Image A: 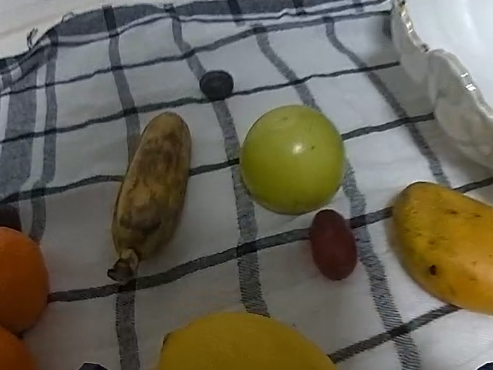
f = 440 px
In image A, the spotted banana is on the left.
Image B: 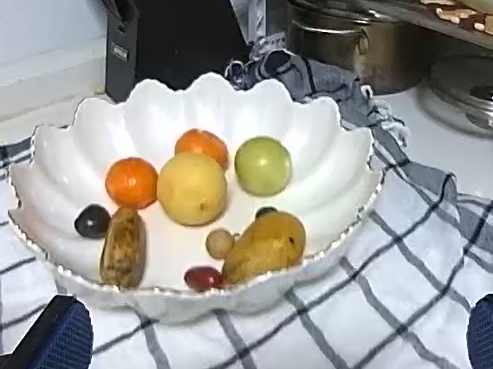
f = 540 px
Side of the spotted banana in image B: left.
